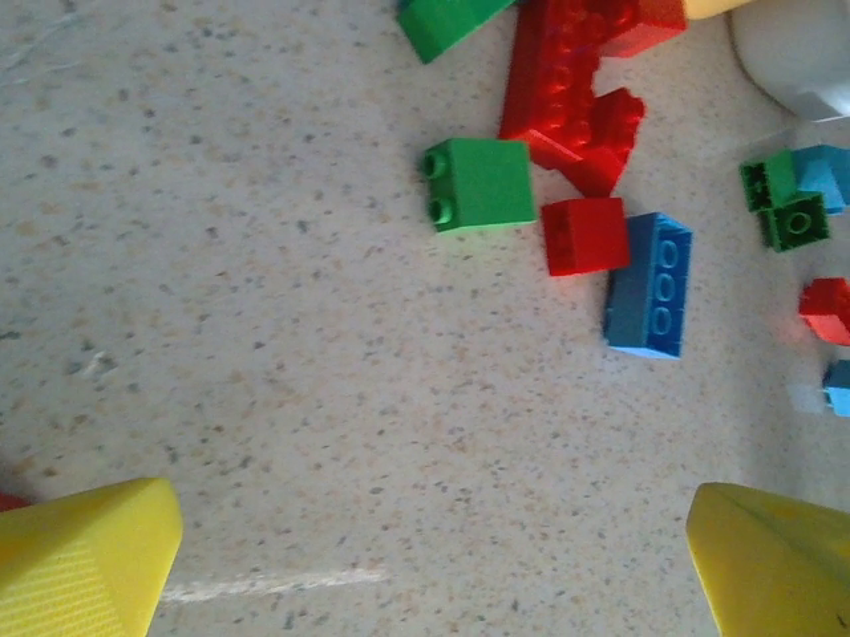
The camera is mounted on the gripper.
Question: Would a gripper starting at the left edge of the image have less or more risk of hitting the light blue lego seen at (644, 312) than one at the right edge?
Answer: less

Question: Switching this landscape shot to portrait by rotating it 90 degrees to the right, is the green brick seen at (480, 178) below or above the light blue lego seen at (644, 312)?
Answer: above

